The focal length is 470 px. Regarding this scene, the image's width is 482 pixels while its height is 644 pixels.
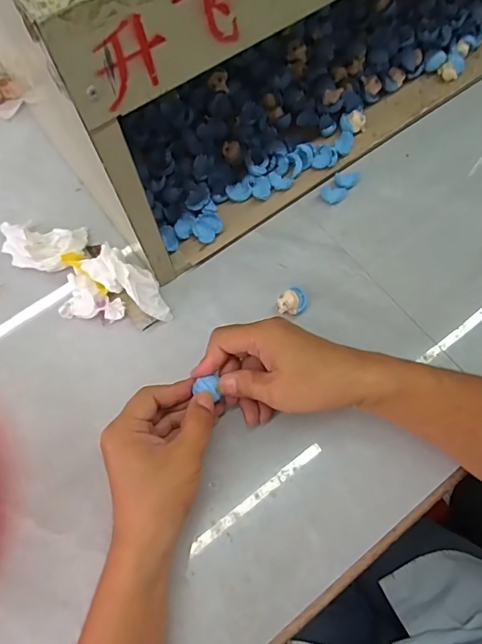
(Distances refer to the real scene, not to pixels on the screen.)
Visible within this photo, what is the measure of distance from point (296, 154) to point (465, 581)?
490mm

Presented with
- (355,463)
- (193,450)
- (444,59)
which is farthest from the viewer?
(444,59)

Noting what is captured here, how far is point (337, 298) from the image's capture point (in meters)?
0.475

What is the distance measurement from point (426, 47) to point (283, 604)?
61.7cm

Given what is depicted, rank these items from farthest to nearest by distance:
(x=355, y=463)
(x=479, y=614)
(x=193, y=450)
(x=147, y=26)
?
(x=479, y=614) → (x=355, y=463) → (x=193, y=450) → (x=147, y=26)

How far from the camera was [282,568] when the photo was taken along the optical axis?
1.261 ft

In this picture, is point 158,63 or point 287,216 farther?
point 287,216

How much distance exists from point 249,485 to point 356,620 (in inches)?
7.88

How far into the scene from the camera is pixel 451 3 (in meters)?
0.557

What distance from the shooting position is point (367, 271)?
48.3cm

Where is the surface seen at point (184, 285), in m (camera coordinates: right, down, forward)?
(-0.057, -0.037, 0.484)

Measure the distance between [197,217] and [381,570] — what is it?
43.8 centimetres

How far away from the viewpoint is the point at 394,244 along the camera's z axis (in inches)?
19.31

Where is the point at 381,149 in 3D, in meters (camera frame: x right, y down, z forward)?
(0.162, -0.199, 0.532)

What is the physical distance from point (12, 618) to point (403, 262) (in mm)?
472

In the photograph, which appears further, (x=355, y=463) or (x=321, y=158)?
(x=321, y=158)

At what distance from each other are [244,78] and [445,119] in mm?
241

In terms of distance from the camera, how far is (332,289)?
0.478 meters

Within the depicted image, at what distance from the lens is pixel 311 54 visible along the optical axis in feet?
1.859

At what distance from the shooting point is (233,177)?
0.512 metres

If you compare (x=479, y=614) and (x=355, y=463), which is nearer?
(x=355, y=463)

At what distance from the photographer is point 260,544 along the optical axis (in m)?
0.392

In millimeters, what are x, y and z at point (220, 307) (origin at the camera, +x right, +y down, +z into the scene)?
(-20, -14, 470)
